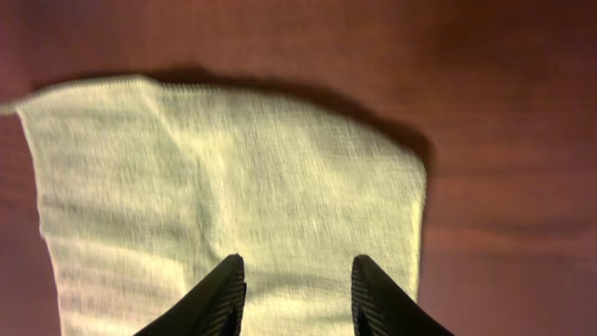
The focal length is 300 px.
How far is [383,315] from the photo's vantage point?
0.065 meters

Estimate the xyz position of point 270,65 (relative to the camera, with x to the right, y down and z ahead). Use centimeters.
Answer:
(-1.5, -6.1, 18.2)

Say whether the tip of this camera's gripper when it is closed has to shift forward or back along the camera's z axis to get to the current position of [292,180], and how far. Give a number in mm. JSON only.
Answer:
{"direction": "forward", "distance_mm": 98}

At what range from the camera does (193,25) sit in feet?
0.624

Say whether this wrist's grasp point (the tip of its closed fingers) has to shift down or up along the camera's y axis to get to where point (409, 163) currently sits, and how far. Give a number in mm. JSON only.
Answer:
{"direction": "up", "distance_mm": 36}

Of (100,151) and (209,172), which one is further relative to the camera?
(100,151)

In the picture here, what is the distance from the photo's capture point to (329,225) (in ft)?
0.629

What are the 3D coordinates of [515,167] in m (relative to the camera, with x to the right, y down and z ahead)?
(0.116, 0.001, 0.159)

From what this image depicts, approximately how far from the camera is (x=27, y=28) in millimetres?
225

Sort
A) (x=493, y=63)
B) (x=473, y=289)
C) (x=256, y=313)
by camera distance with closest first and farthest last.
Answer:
(x=493, y=63)
(x=473, y=289)
(x=256, y=313)

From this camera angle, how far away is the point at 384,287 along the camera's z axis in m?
0.072

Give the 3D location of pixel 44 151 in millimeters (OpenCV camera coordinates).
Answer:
(-206, -12, 246)

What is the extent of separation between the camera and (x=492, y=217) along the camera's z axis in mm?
166

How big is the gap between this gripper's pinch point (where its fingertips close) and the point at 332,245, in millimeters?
103

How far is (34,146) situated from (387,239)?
0.286m

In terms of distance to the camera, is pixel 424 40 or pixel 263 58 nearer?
pixel 424 40

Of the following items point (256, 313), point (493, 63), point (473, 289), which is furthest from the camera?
point (256, 313)

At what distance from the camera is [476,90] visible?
15.6 centimetres

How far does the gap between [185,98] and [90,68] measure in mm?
81

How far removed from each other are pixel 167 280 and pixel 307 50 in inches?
7.82

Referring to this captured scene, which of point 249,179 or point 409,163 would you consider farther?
point 249,179

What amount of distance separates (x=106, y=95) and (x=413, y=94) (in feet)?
0.686

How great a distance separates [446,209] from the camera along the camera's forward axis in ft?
0.564

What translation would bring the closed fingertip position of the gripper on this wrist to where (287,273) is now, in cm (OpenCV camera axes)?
(-0.5, 3.8, 11.2)

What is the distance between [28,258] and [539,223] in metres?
0.399

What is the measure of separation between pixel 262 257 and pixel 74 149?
0.564 ft

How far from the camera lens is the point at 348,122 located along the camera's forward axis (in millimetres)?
177
